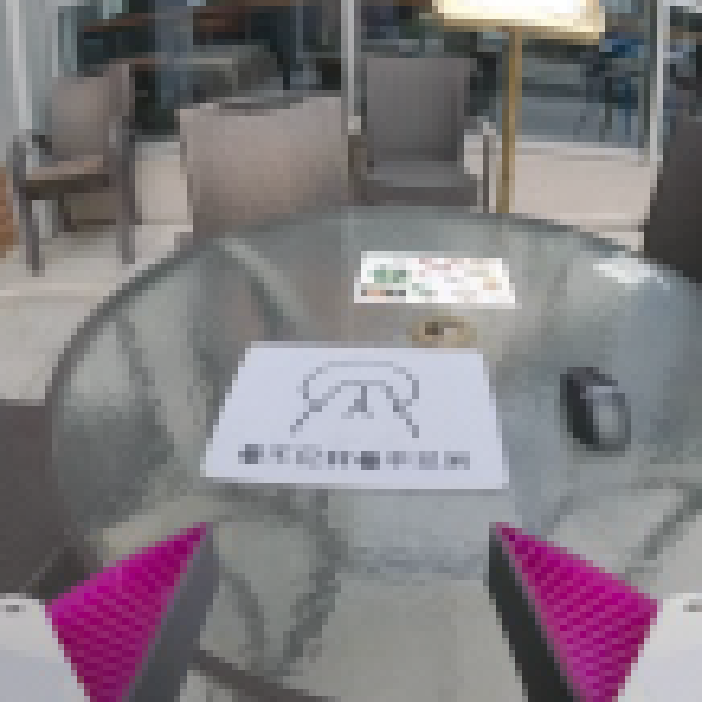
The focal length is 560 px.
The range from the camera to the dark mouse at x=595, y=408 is 0.50 m.
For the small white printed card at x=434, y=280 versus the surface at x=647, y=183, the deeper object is the surface at x=647, y=183.
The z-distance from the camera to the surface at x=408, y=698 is 0.32 m.
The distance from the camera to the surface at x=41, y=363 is 1.90 m.
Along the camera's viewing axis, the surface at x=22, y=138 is 2.54 m out.
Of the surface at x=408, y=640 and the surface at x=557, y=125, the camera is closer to the surface at x=408, y=640.
